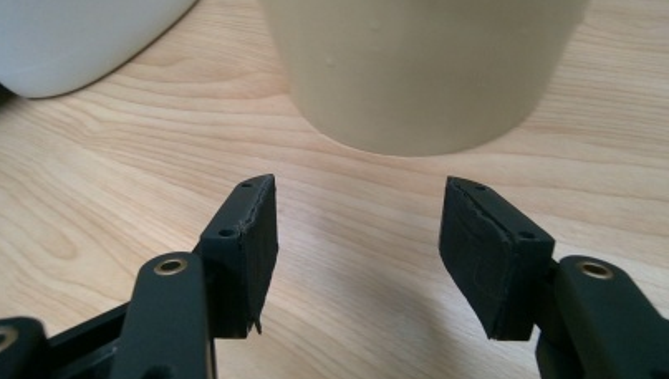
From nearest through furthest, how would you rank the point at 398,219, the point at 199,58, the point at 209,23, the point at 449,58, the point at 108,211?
the point at 449,58
the point at 398,219
the point at 108,211
the point at 199,58
the point at 209,23

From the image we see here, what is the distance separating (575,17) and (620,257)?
0.284 ft

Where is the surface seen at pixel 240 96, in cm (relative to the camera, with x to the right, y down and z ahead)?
(-5.2, -5.1, 19.9)

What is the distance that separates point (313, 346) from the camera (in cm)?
11.7

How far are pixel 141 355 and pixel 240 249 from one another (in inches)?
1.04

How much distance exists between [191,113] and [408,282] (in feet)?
0.481

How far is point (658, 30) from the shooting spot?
18.4 centimetres

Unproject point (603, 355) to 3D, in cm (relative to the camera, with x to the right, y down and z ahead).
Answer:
(3.7, 2.3, 4.9)

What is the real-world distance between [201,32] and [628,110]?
25.0 cm

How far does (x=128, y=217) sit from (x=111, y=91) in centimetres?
10.5

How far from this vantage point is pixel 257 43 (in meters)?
0.228

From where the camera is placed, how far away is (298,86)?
0.165 m

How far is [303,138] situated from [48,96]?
175 mm

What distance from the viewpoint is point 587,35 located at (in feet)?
0.622

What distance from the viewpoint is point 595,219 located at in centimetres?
13.0

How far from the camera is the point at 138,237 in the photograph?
0.501ft

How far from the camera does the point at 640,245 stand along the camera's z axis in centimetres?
12.2

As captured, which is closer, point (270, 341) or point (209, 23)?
point (270, 341)

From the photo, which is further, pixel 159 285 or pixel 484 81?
pixel 484 81

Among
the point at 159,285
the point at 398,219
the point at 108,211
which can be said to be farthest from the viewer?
the point at 108,211

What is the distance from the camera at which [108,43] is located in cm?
22.2

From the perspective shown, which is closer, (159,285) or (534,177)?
(159,285)

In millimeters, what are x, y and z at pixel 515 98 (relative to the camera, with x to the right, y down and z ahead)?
(72, -36, 144)
